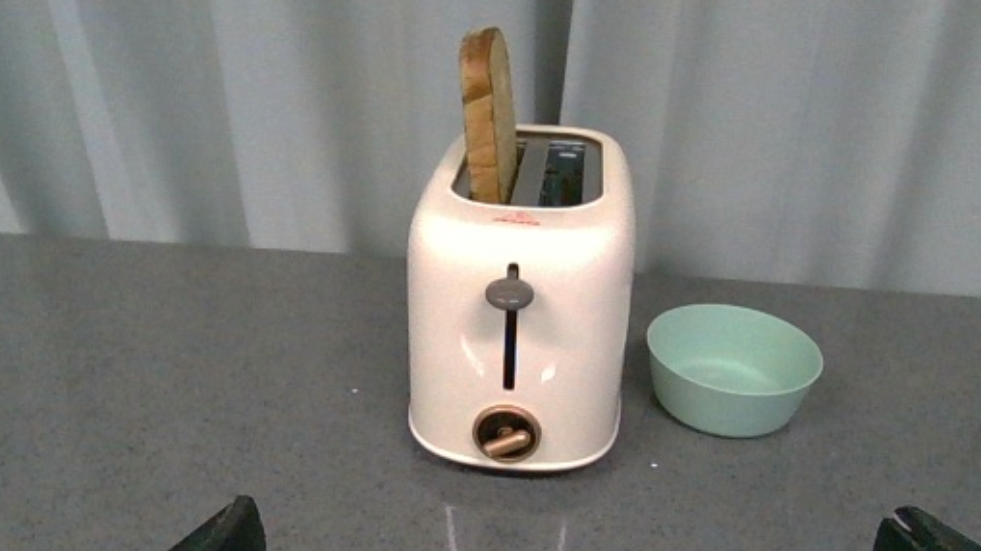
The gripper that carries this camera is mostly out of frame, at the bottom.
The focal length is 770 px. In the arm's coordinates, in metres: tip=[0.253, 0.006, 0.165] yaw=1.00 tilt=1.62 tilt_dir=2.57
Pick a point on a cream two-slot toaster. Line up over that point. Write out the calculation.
Cream two-slot toaster: pixel (519, 284)
Going straight down, the gripper lands: below the image
Gap right in the image ≈ 0.008 m
Gap up in the image ≈ 0.282 m
Image right, in the arm's axes = (cos(yaw), sin(yaw)) = (cos(1.00), sin(1.00)) = (0.540, 0.841)
Image up, in the arm's axes = (-sin(yaw), cos(yaw)) = (-0.841, 0.540)
Move = gap right × image right + gap up × image up = 0.008 × (0.540, 0.841) + 0.282 × (-0.841, 0.540) = (-0.233, 0.159) m
Goal = tip + move = (0.253, 0.006) + (-0.233, 0.159) = (0.020, 0.165) m
Distance to move = √((-0.233)² + 0.159²) = 0.282 m
Lined up before the move (within 0.02 m)? 0.282 ≥ 0.02, so no
